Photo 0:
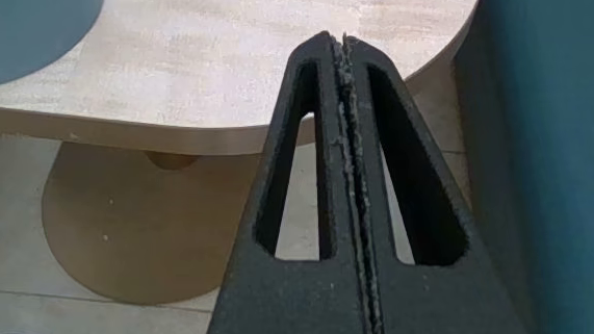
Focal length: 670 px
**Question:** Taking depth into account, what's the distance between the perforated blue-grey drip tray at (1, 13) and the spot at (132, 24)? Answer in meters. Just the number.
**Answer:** 0.069

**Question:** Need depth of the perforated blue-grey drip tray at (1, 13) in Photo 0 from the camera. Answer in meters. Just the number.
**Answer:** 0.270

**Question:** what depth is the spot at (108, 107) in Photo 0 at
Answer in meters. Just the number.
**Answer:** 0.295

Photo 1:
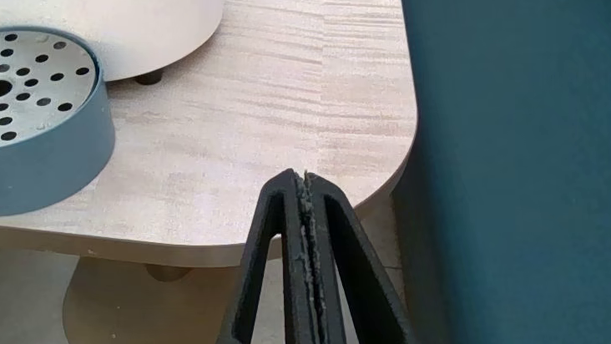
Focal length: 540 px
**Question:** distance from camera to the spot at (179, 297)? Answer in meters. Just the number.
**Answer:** 1.068

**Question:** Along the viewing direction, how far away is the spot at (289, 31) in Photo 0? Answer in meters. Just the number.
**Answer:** 0.326

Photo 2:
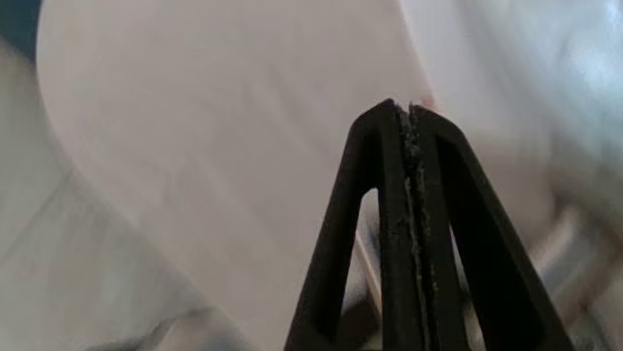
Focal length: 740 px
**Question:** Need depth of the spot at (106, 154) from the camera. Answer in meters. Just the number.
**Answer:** 0.446

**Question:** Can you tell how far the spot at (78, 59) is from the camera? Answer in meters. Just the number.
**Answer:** 0.467

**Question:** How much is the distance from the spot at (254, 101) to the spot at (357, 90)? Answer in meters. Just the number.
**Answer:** 0.060

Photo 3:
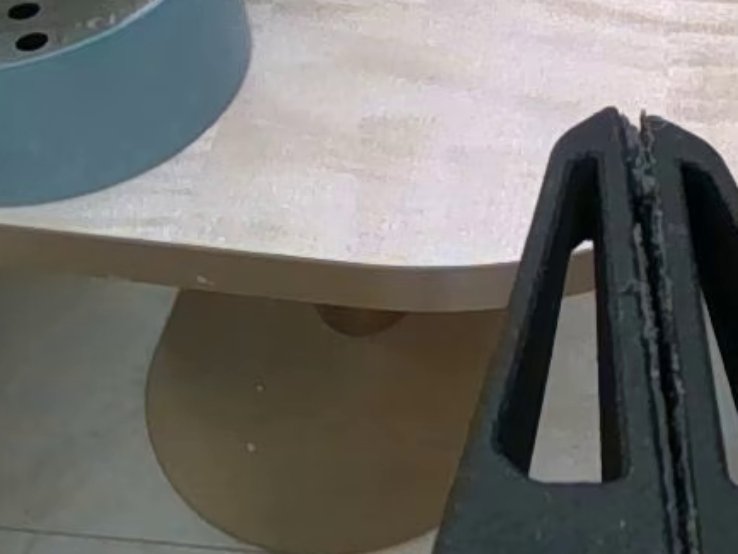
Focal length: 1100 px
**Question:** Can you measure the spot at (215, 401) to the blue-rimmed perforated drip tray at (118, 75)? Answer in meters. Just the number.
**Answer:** 0.850

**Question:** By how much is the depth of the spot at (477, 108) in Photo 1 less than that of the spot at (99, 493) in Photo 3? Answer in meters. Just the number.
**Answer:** 0.170

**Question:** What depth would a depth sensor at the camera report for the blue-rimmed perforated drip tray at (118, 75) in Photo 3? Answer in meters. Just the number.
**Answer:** 0.297

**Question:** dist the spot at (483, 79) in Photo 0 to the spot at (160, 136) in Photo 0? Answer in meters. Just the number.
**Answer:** 0.648

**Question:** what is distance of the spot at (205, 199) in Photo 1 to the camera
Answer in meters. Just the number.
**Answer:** 0.313

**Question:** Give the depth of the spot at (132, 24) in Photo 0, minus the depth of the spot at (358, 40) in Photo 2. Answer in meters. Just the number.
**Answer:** -0.089

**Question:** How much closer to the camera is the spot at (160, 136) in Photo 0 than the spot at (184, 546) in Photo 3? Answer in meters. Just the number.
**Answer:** 0.749

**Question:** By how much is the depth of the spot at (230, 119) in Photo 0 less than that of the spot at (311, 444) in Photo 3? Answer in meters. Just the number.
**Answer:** 0.791

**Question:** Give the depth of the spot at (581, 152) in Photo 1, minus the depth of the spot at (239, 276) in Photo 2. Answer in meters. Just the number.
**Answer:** 0.458

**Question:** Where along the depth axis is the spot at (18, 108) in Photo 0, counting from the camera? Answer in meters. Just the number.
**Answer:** 0.292

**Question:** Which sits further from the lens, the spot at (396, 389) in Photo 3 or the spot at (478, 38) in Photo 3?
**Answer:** spot at (396, 389) in Photo 3

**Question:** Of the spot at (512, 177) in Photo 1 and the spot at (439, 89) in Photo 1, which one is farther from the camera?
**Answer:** spot at (439, 89) in Photo 1

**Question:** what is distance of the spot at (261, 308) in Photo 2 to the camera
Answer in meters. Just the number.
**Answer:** 0.395

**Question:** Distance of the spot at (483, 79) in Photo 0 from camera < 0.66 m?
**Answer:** no

